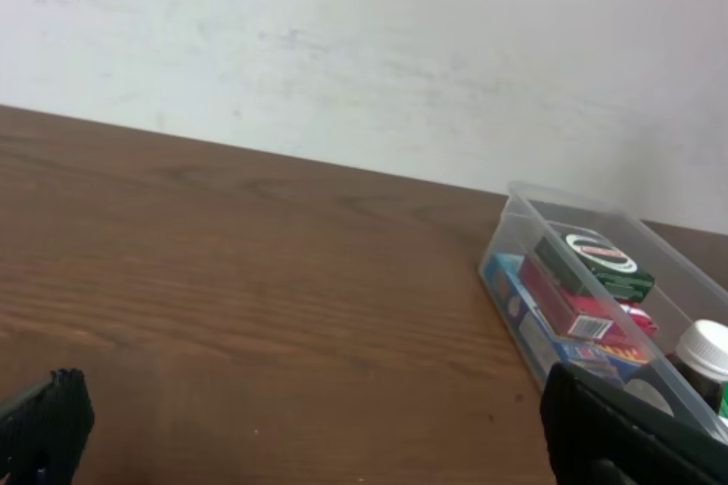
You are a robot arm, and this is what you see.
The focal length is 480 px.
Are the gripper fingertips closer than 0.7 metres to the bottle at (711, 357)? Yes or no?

yes

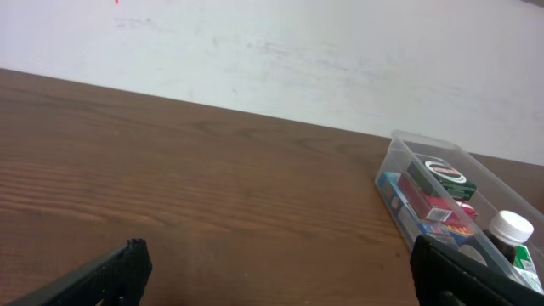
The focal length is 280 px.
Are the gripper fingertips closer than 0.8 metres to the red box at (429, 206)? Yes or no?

yes

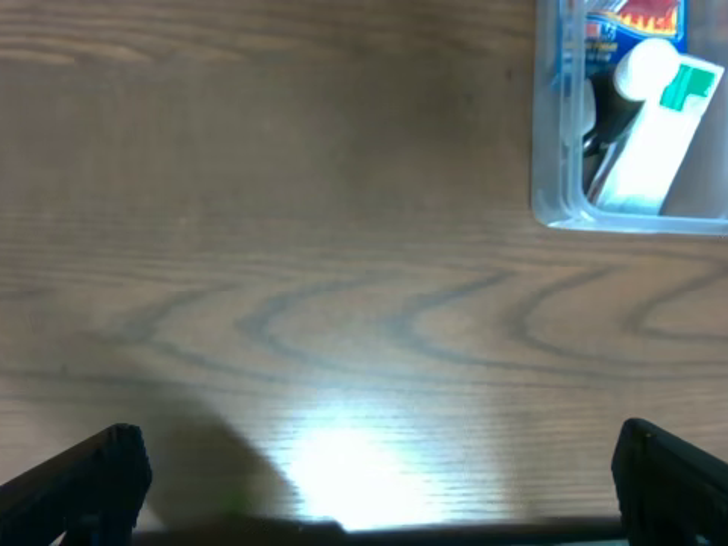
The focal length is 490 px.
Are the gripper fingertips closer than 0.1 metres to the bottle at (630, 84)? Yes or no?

no

